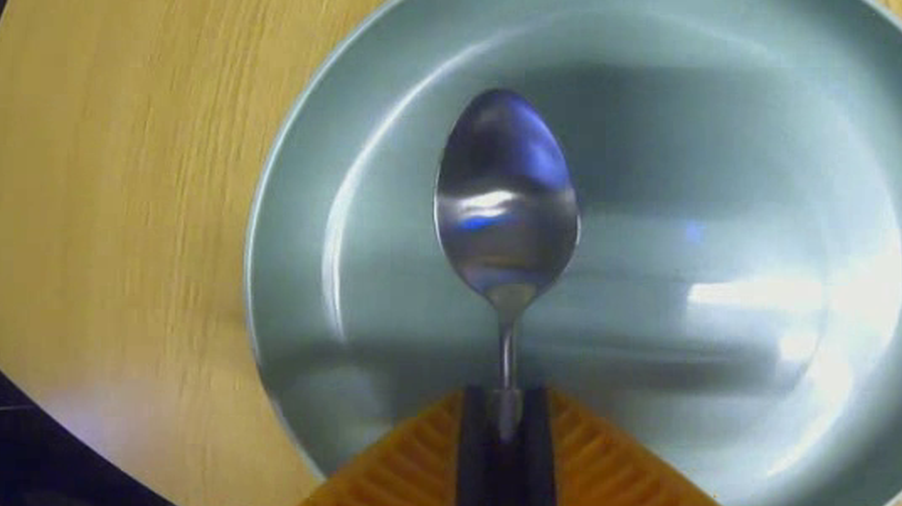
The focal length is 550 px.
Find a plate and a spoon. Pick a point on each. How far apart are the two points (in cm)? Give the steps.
Plate: at (852, 111), depth ≈ 12.5 cm
Spoon: at (507, 205), depth ≈ 13.4 cm
Difference in the image plane ≈ 9.5 cm
Depth difference = 13.4 - 12.5 = 0.9 cm
Distance = √(difference in the image plane² + depth difference²) = √(9.5² + 0.9²) = 9.5 cm
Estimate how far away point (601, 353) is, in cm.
14.0
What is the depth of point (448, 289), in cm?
14.9
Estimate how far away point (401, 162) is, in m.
0.15
